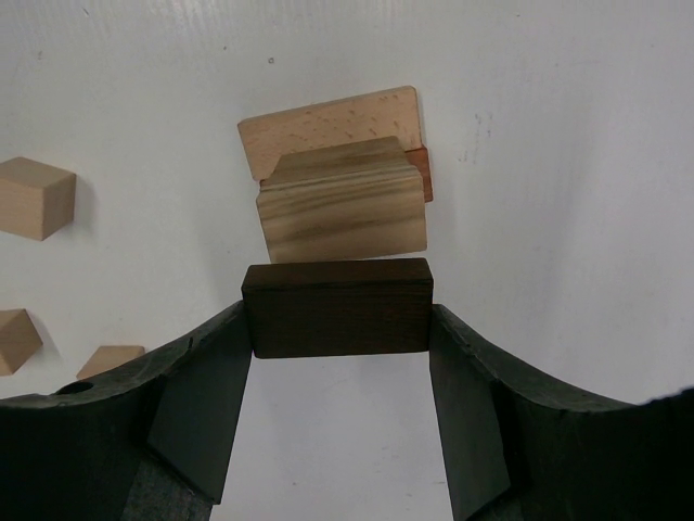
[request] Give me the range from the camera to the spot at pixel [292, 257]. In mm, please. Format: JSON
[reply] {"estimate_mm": 160}
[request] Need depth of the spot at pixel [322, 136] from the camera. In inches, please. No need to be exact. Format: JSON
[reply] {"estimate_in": 8}
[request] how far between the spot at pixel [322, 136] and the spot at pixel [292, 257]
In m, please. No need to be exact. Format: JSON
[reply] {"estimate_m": 0.08}
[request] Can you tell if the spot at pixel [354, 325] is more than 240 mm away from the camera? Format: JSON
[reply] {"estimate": false}
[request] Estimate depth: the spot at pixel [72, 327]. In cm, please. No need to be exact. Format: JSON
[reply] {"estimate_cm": 28}
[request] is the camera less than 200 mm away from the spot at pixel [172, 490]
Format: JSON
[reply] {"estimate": true}
